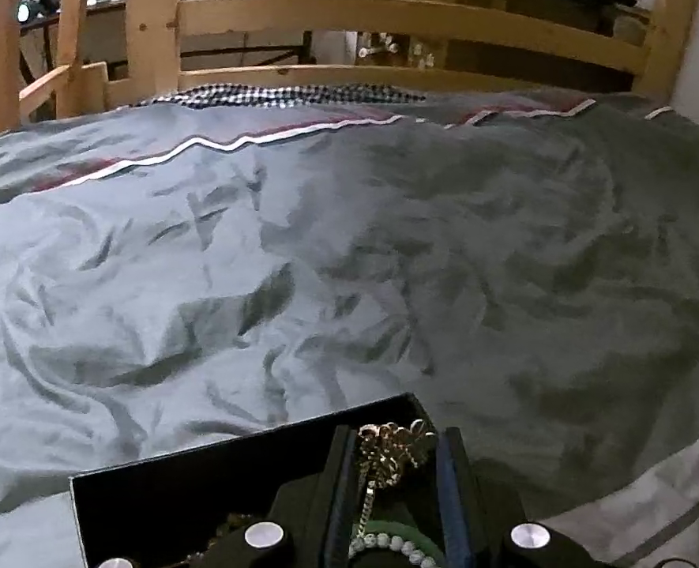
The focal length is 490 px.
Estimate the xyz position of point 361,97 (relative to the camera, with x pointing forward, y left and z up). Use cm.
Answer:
(84.2, -1.6, 33.9)

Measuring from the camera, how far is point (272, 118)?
618 mm

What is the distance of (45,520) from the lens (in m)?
0.22

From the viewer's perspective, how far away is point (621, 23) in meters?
0.90

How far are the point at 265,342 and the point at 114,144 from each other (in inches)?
14.98

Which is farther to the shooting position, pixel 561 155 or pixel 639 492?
pixel 561 155

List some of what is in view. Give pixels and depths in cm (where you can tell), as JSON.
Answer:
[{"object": "open black jewelry box", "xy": [169, 492], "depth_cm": 20.5}, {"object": "creased grey duvet", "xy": [327, 247], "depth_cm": 41.0}, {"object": "gold necklace", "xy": [389, 446]}, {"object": "wooden bed rail", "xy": [406, 14], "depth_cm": 81.4}]

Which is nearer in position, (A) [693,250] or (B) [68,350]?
(B) [68,350]

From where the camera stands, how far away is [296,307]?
35.9 cm

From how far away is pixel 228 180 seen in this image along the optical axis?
0.50 m

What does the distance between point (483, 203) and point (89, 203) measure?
0.43m

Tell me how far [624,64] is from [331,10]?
26.17 inches

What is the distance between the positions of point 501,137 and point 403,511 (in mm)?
489

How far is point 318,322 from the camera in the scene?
351 millimetres

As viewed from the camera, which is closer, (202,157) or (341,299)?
(341,299)

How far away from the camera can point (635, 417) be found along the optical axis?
310 mm

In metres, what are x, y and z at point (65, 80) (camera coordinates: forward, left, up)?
(0.708, 0.509, 0.368)

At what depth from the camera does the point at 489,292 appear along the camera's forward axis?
16.44 inches
